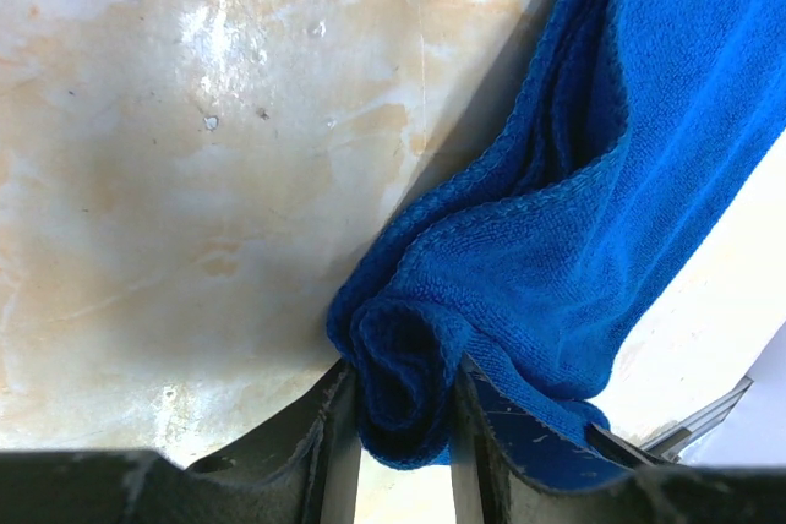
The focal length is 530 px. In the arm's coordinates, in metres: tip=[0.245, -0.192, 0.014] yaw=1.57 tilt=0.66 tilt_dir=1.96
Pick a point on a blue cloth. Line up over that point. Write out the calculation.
Blue cloth: pixel (513, 274)
Going straight down, the gripper lands at: (383, 344)
Offset right in the picture ≈ 0.034 m
Offset up in the picture ≈ 0.020 m
Picture right, in the arm's axes = (cos(yaw), sin(yaw)) = (cos(1.57), sin(1.57)) = (0.001, 1.000)
Picture up, in the arm's axes = (-sin(yaw), cos(yaw)) = (-1.000, 0.001)
Move = offset right × picture right + offset up × picture up = 0.034 × (0.001, 1.000) + 0.020 × (-1.000, 0.001) = (-0.020, 0.034) m
New position = tip + move = (0.245, -0.192) + (-0.020, 0.034) = (0.225, -0.158) m
Distance to move = √((-0.020)² + 0.034²) = 0.039 m
Lined up to begin with (within 0.02 m)? 0.039 ≥ 0.02, so no
